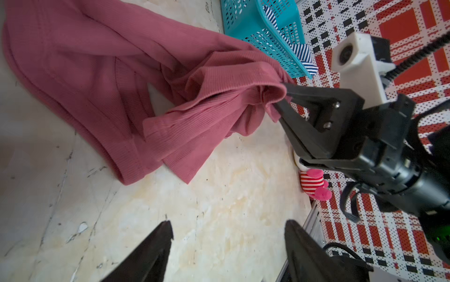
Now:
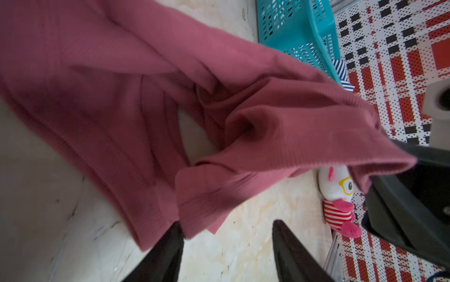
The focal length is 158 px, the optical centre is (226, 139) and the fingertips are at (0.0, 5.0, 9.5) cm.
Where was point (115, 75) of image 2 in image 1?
[93, 59]
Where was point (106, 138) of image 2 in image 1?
[90, 103]
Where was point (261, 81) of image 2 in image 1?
[208, 56]
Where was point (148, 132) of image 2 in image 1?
[124, 103]
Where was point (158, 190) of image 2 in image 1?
[134, 141]
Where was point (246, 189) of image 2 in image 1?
[193, 124]
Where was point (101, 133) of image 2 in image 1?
[86, 101]
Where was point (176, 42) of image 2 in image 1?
[136, 31]
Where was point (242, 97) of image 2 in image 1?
[193, 71]
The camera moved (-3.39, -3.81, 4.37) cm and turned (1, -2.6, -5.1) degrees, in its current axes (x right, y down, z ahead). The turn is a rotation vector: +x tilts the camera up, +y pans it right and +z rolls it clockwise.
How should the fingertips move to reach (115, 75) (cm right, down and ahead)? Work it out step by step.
Match in image 1: (93, 59)
Lens distortion: small, but non-square pixels can throw off triangulation
Depth by eye ≈ 11.5 cm
Right of the camera ≈ -8.1 cm
Down from the camera ≈ -4.4 cm
From the fingertips = (right, down, depth) - fingertips = (-8.1, -4.4, 11.5) - (0.0, 5.0, 9.5) = (-8.1, -9.4, 2.0) cm
If I closed now, would that point be between the fingertips? no
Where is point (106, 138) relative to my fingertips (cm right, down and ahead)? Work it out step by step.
Match in image 1: (90, 103)
Lens distortion: small
Without the rotation = (90, 103) rotated by (-1, 2.6, 5.1) degrees = (106, 96)
Shift in y = 96 - 138 = -42 px
Pixels from centre = 96 - 139 = -43 px
Depth = (focal length × move down - pixels from centre × move ahead) / shift = (158 × (-3.81) - (-43) × 4.37) / (-42) = (-601.98 - (-187.91)) / (-42) = -414.07 / (-42) = 9.9 cm
Right of the camera = (x - centre x) × depth / focal length = (106 - 226) × 9.9 / 158 = -7.5 cm
Down from the camera = (y - centre y) × depth / focal length = (138 - 139) × 9.9 / 158 = -0.1 cm
From the fingertips = (right, down, depth) - fingertips = (-7.5, -0.1, 9.9) - (0.0, 5.0, 9.5) = (-7.5, -5.1, 0.4) cm
If I closed now, would that point be between the fingertips? no
